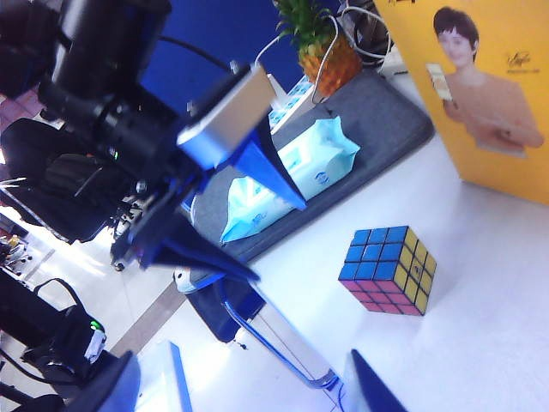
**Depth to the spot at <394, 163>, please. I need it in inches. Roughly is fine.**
Roughly 20 inches

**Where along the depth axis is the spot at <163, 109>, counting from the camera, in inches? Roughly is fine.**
Roughly 11 inches

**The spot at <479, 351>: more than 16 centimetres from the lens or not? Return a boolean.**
True

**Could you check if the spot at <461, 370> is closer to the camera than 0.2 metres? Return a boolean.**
False

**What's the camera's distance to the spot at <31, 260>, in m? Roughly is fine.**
Roughly 3.84 metres

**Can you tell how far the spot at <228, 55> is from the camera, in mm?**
Roughly 821 millimetres

